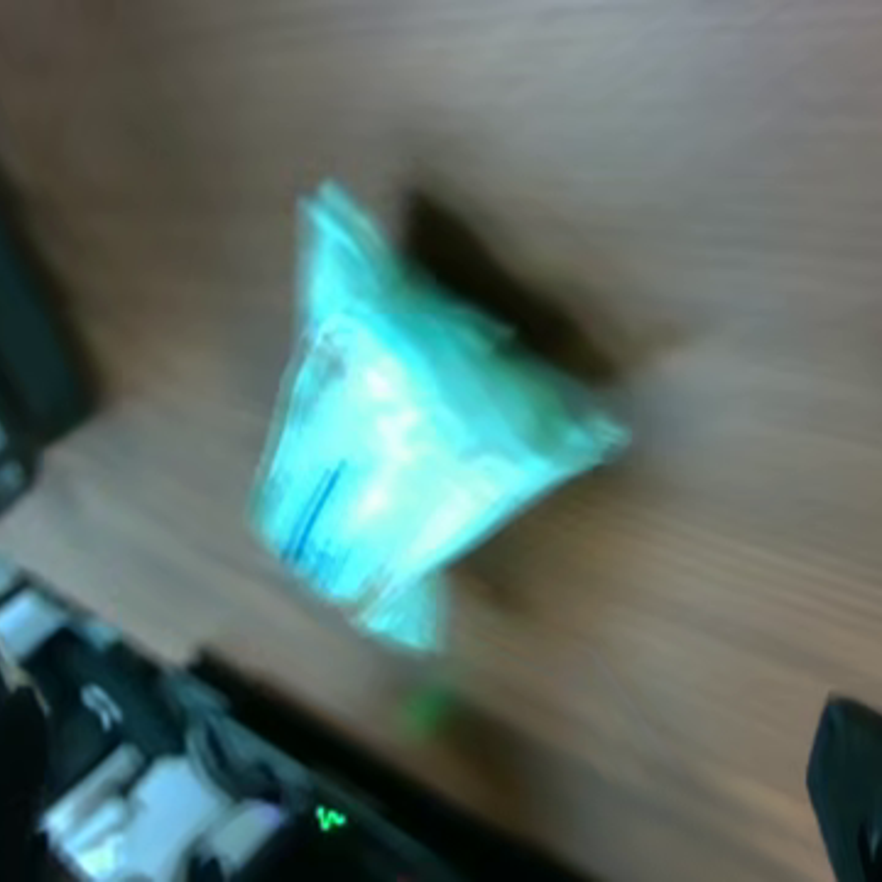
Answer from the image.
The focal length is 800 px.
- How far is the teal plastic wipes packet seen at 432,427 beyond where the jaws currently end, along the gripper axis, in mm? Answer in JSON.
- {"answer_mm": 86}
